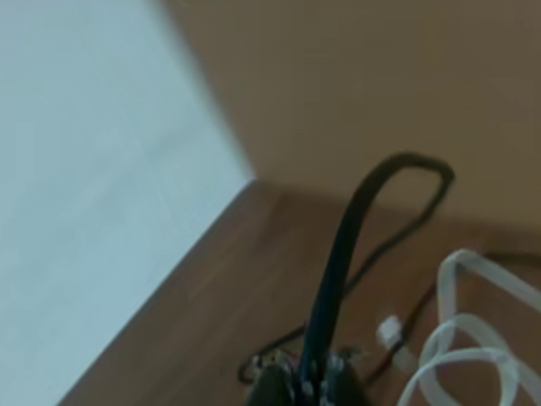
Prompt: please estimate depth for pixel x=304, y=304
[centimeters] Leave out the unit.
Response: 59.6

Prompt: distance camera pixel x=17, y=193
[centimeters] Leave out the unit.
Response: 54.3

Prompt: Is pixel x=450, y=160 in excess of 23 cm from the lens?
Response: yes

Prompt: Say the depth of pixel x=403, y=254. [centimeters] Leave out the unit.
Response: 59.2

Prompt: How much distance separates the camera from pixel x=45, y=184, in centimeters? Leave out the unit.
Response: 56.3

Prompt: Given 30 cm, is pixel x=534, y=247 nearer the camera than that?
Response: no

